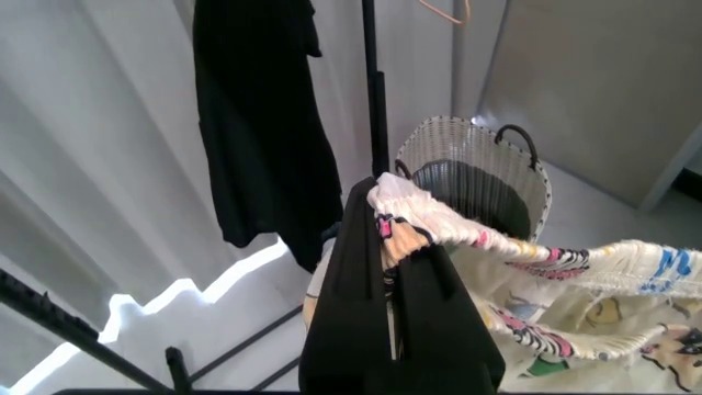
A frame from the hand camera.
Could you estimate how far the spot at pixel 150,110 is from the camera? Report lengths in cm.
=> Around 87.0 cm.
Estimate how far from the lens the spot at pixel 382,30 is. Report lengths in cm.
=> I'd say 104.5 cm.
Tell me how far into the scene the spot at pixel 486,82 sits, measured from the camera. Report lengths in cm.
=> It's 156.0 cm away.
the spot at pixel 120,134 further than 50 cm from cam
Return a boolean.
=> true
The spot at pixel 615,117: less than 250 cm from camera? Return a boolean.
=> true
